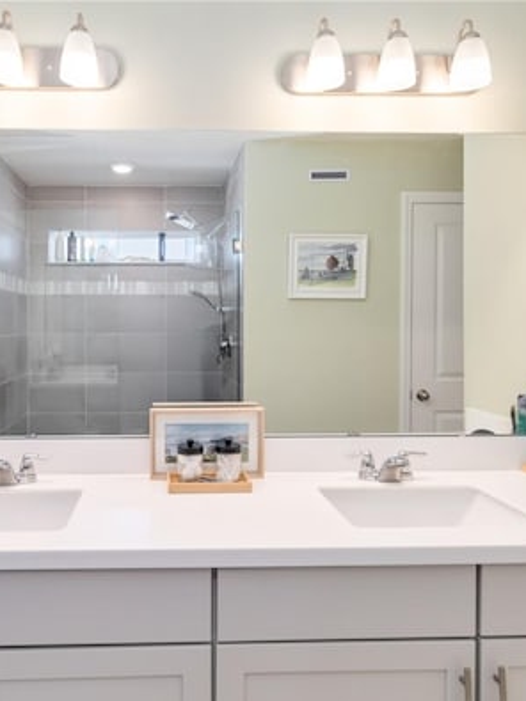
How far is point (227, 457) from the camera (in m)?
1.619
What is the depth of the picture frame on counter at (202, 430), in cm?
172.9
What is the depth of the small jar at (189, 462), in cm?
163.0
